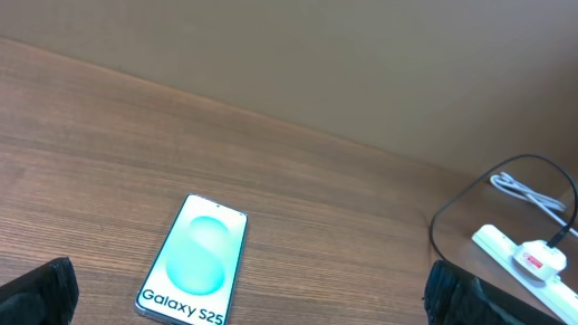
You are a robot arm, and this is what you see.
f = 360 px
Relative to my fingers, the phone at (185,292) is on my left.
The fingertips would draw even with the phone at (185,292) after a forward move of 13.4 centimetres.
